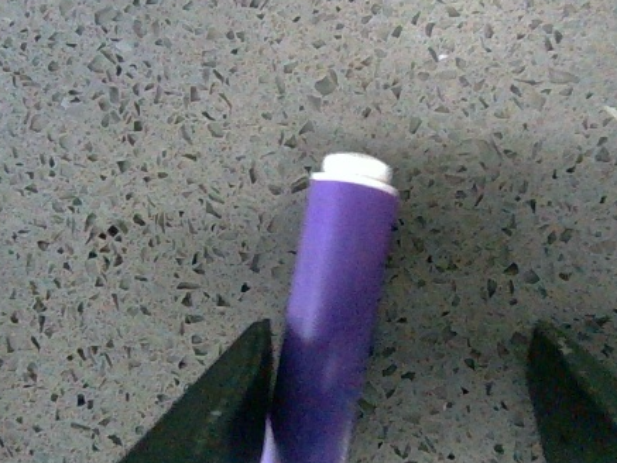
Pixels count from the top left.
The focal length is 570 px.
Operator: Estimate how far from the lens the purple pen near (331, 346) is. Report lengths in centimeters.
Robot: 9 centimeters
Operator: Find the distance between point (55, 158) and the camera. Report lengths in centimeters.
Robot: 12 centimeters
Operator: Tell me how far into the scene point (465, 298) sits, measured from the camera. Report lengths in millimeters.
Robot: 101 millimeters
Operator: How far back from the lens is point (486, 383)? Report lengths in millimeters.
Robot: 100 millimeters
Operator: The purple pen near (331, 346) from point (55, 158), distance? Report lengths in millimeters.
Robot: 68 millimeters
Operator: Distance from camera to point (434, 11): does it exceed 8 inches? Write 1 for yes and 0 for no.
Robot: 0
